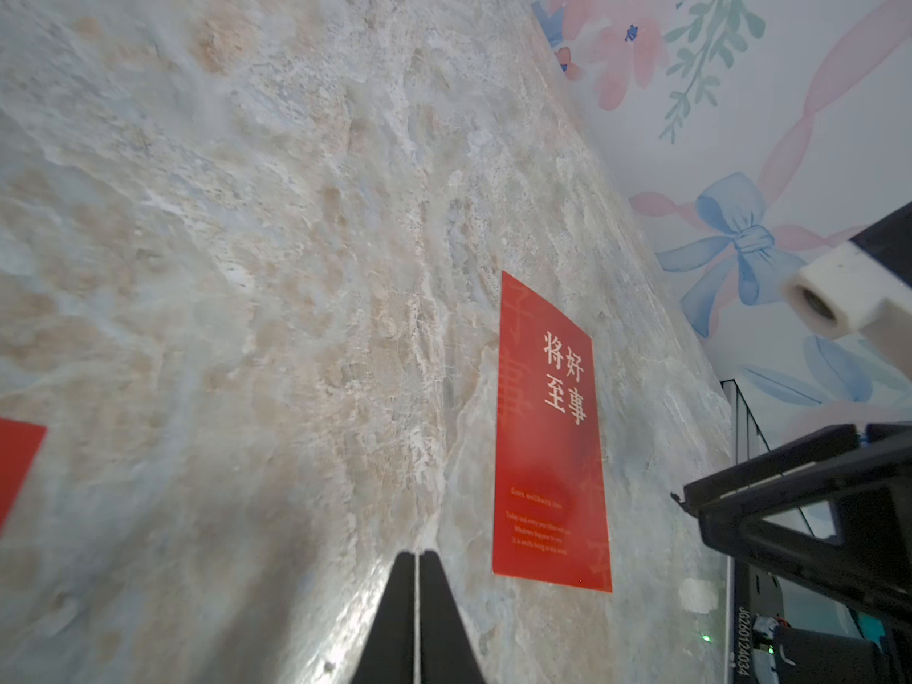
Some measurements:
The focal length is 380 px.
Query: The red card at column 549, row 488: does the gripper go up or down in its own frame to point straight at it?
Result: down
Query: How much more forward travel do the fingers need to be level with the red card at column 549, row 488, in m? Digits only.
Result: 0.079
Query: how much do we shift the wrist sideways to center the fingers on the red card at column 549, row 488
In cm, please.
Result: right: 6.5
